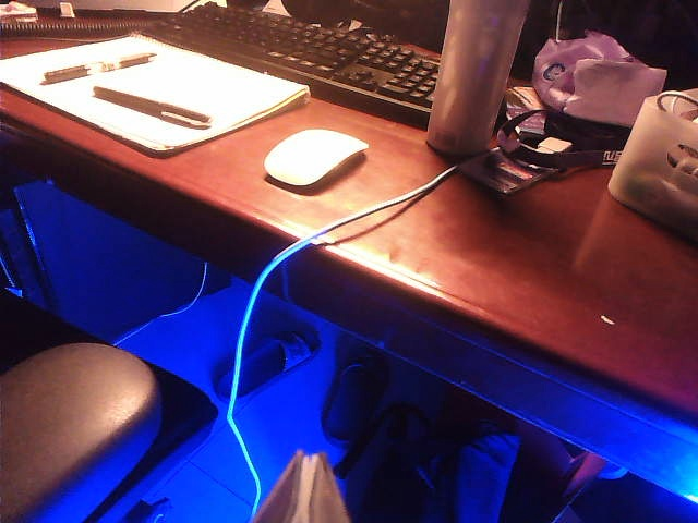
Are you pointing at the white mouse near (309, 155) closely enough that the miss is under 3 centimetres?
No
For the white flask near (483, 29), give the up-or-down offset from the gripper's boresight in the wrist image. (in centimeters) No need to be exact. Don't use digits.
Five centimetres up
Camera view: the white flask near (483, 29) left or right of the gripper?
Right
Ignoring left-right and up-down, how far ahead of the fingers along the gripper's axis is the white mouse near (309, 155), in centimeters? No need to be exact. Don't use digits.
Thirty-seven centimetres
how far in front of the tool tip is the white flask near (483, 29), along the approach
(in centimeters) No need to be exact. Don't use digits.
Forty-one centimetres
